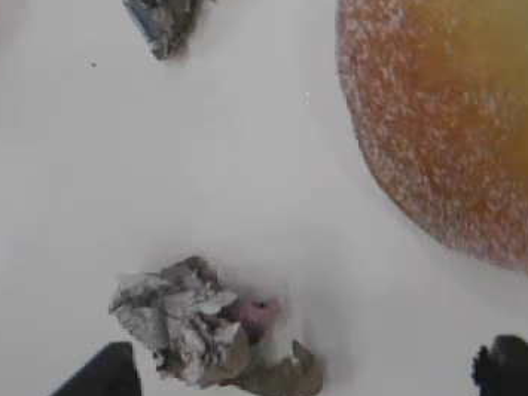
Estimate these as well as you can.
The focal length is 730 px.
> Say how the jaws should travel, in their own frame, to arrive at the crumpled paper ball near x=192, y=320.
left by 3.4 cm, down by 5.4 cm and forward by 9.5 cm
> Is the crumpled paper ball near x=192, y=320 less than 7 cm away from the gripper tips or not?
no
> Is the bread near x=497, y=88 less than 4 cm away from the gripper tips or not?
no
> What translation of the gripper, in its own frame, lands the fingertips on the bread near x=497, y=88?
right by 4.5 cm, up by 2.8 cm and forward by 6.4 cm
